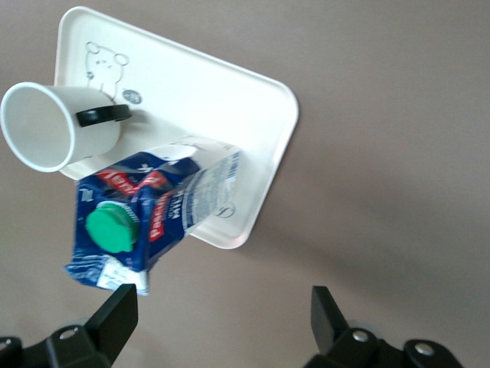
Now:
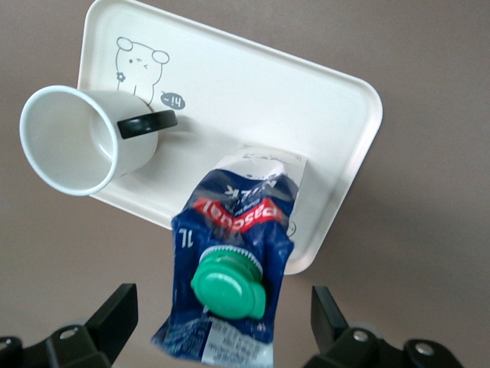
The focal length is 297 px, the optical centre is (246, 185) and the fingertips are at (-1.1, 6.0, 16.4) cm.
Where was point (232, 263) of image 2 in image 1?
[110, 212]
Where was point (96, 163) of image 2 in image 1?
[63, 146]
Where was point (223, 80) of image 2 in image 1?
[171, 80]
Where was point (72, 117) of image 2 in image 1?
[47, 108]
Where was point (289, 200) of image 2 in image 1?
[179, 174]
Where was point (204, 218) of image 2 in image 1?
[103, 183]
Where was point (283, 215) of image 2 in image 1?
[167, 183]
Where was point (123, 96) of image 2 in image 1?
[88, 91]
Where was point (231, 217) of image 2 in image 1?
[133, 185]
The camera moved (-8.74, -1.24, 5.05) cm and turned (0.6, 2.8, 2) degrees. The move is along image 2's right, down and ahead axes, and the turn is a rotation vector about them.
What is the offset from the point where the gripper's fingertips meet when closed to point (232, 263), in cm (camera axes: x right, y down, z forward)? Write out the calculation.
Same point in image 1: (110, 212)
Lens distortion: small
Without the rotation = (110, 212) rotated by (-0.6, -2.8, -2) degrees = (93, 221)
Disparity in x = 93 - 232 = -139 px
Pixels from centre = 93 - 246 = -153 px
Depth = (focal length * move right - pixels from centre * move ahead) / disparity = (297 * (-8.74) - (-153) * 5.05) / (-139) = (-2595.78 - (-772.65)) / (-139) = -1823.13 / (-139) = 13.1 cm
Right of the camera = (x - centre x) * depth / focal length = (232 - 246) * 13.1 / 297 = -0.6 cm
Down from the camera = (y - centre y) * depth / focal length = (263 - 185) * 13.1 / 297 = 3.4 cm
From the fingertips = (right, down, depth) - fingertips = (-0.6, 3.4, 13.1) - (-1.1, 6.0, 16.4) = (0.5, -2.6, -3.3) cm
Is that point where the fingertips would close? no
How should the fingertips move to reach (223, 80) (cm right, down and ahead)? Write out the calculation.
Same point in image 1: (171, 80)
Lens distortion: small
Without the rotation = (171, 80) rotated by (-0.6, -2.8, -2) degrees = (152, 85)
Disparity in x = 152 - 223 = -71 px
Pixels from centre = 152 - 246 = -94 px
Depth = (focal length * move right - pixels from centre * move ahead) / disparity = (297 * (-8.74) - (-94) * 5.05) / (-71) = (-2595.78 - (-474.7)) / (-71) = -2121.08 / (-71) = 29.9 cm
Right of the camera = (x - centre x) * depth / focal length = (223 - 246) * 29.9 / 297 = -2.3 cm
Down from the camera = (y - centre y) * depth / focal length = (80 - 185) * 29.9 / 297 = -10.6 cm
From the fingertips = (right, down, depth) - fingertips = (-2.3, -10.6, 29.9) - (-1.1, 6.0, 16.4) = (-1.2, -16.6, 13.5) cm
Is that point where the fingertips would close? no
